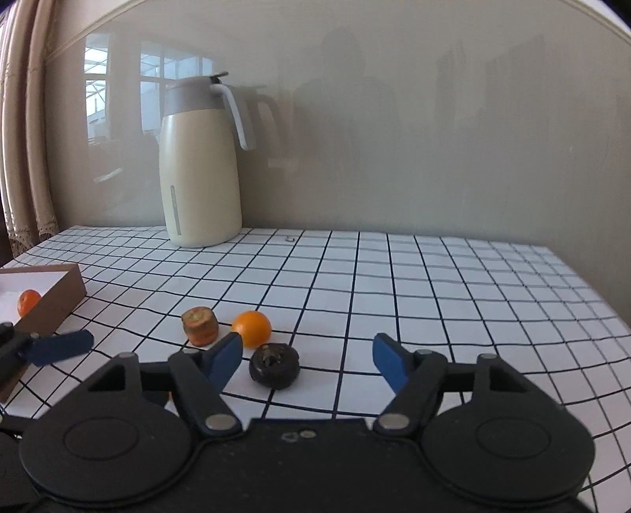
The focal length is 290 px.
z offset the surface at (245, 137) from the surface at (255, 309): 8.5cm.
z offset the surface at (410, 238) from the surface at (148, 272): 9.2cm.
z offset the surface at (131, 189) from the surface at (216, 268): 17.8cm.
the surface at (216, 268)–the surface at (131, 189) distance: 37.8cm.
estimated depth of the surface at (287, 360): 20.8cm.
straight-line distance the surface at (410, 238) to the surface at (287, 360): 34.6cm.
